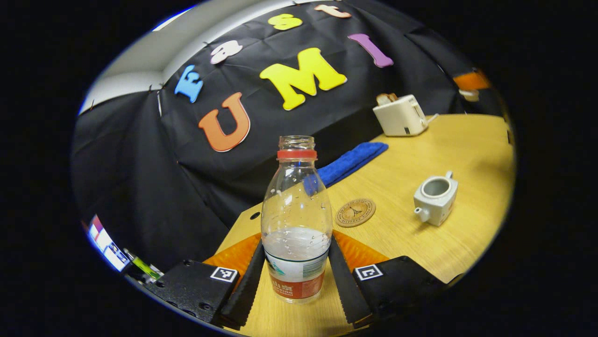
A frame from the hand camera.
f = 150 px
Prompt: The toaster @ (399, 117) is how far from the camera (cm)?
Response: 41.1 centimeters.

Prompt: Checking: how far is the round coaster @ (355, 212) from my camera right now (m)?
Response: That's 0.278 meters.

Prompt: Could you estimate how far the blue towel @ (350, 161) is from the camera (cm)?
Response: It's about 48.5 centimeters away.

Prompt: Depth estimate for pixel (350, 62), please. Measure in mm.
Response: Pixel (350, 62) sits about 498 millimeters away.

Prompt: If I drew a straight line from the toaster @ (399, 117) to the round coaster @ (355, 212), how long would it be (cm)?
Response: roughly 42.3 centimeters

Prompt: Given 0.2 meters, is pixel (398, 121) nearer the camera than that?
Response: Nope

